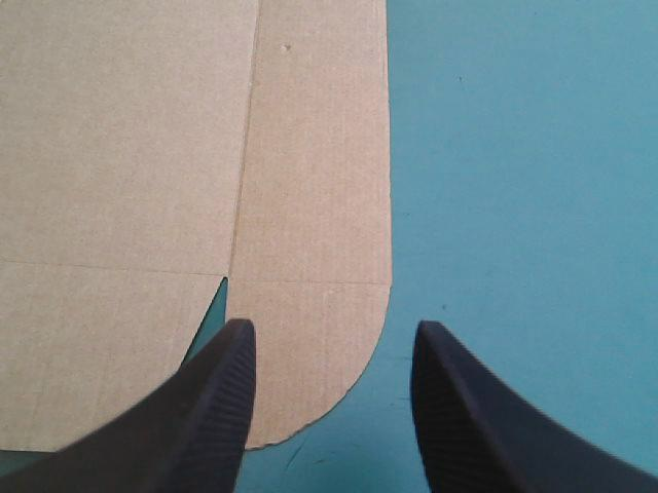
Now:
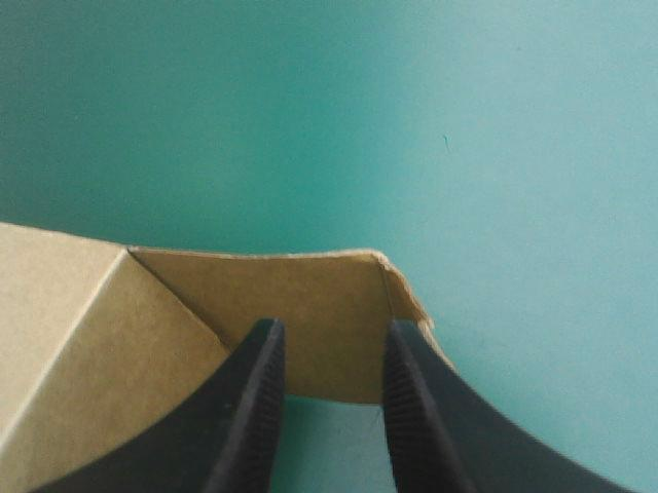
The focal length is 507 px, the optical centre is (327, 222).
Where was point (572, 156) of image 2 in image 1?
[594, 121]
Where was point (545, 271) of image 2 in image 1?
[567, 223]
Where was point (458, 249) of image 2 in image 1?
[479, 192]
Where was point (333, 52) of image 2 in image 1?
out of view
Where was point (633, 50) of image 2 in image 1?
[650, 40]
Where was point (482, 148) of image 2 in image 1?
[508, 101]
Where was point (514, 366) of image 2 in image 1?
[534, 312]
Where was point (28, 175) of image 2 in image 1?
out of view
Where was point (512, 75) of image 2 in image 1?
[539, 41]
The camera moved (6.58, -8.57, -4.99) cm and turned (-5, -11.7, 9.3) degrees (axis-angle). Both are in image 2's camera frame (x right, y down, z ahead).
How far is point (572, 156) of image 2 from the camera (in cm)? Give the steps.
In image 1: (594, 121)
Lens distortion: small
Without the rotation = (594, 121) rotated by (5, 11.7, -9.3) degrees = (726, -3)
Parallax in y = -3 - 156 = -159 px
Pixels from centre = -3 - 222 = -225 px
Depth = (focal length · move down - pixels from centre · move ahead) / parallax = (507 · (-8.57) - (-225) · (-4.99)) / (-159) = (-4344.99 - 1122.75) / (-159) = -5467.74 / (-159) = 34.4 cm
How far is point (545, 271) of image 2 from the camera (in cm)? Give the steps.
In image 1: (567, 223)
Lens distortion: small
Without the rotation = (567, 223) rotated by (5, 11.7, -9.3) degrees = (704, 122)
Parallax in x = 704 - 545 = 159 px
Pixels from centre = 704 - 327 = 377 px
Depth = (focal length · move right - pixels from centre · move ahead) / parallax = (507 · 6.58 - 377 · (-4.99)) / 159 = (3336.06 - (-1881.23)) / 159 = 5217.29 / 159 = 32.8 cm
